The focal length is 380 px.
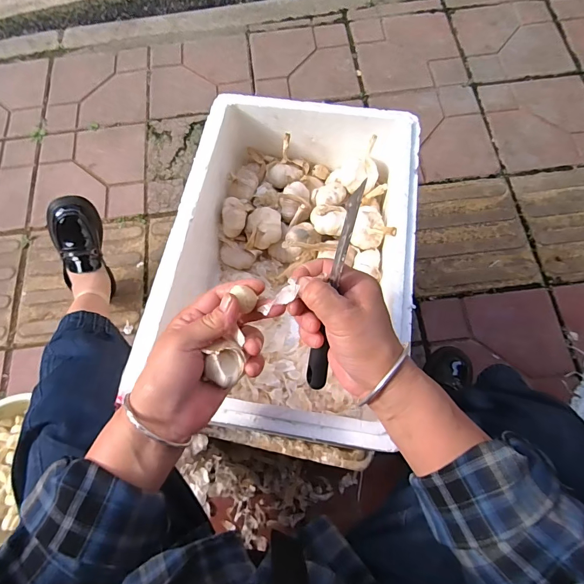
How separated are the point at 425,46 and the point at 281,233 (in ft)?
3.08

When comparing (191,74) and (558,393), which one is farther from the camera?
(191,74)

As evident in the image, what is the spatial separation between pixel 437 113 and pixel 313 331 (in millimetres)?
987

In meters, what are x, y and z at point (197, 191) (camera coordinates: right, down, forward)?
(-0.119, -0.127, 0.480)

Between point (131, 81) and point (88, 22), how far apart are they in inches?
15.52

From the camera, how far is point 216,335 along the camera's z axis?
290mm

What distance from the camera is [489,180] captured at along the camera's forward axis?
0.97 meters

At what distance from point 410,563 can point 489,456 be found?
0.573 feet

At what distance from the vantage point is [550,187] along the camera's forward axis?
37.79 inches

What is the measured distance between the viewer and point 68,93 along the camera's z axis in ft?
3.65

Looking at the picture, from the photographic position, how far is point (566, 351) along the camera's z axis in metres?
0.82

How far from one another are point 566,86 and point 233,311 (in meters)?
1.27

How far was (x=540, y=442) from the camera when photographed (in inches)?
12.93

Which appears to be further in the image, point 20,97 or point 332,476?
point 20,97

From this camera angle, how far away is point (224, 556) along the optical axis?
14.37 inches

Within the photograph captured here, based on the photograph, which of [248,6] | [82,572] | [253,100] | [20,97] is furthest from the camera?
[248,6]

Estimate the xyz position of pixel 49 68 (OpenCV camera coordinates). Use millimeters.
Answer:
(-738, -680, 1159)

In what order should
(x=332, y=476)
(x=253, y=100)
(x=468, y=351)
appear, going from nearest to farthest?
(x=253, y=100)
(x=332, y=476)
(x=468, y=351)

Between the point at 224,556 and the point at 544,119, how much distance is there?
4.044ft

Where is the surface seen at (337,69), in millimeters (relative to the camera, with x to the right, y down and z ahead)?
(131, -647, 1107)

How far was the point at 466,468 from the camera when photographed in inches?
10.37

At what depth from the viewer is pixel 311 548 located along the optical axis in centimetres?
38.7

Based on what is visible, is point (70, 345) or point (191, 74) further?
point (191, 74)
